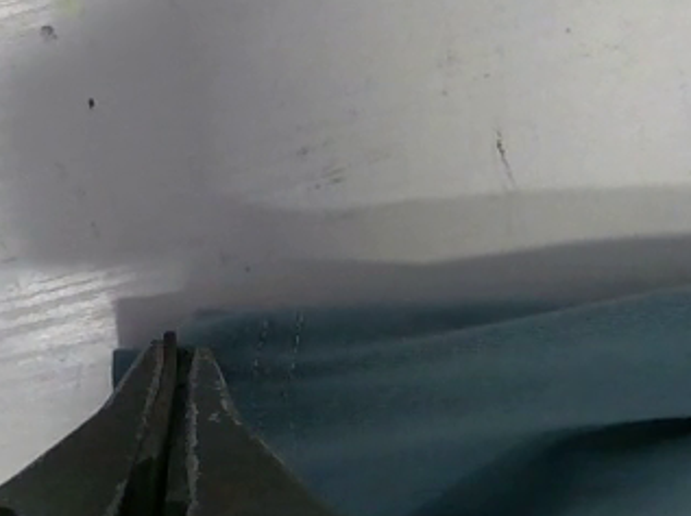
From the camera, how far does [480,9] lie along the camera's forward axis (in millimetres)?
174

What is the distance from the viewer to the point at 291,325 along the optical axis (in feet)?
0.616

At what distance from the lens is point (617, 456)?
20.7cm

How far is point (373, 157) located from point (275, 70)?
0.092 feet

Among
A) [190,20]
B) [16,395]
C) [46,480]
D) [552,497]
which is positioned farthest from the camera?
[552,497]

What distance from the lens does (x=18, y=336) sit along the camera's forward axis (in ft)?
0.575

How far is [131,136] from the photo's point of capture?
0.544 ft

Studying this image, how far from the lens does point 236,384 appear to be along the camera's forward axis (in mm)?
185

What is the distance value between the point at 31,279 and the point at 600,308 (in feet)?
0.397

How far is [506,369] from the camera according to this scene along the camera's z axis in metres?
0.194

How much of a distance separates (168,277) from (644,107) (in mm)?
107

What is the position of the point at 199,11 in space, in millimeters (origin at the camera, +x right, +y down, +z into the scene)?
(-28, -47, 160)

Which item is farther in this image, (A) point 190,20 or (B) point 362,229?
(B) point 362,229

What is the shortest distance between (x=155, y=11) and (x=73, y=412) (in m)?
0.090

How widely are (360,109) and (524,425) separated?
0.265 ft

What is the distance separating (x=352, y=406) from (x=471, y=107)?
2.70 inches

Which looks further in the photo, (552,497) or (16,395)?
(552,497)

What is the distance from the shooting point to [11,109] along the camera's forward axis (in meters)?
0.158

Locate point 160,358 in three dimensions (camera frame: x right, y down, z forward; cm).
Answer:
(-2.9, 1.6, 13.3)

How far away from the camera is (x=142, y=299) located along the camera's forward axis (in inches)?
7.06

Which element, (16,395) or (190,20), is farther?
(16,395)

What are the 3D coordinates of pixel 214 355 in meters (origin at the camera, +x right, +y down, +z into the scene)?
(-0.029, 0.021, 0.183)

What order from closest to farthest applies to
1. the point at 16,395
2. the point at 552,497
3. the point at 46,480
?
1. the point at 46,480
2. the point at 16,395
3. the point at 552,497
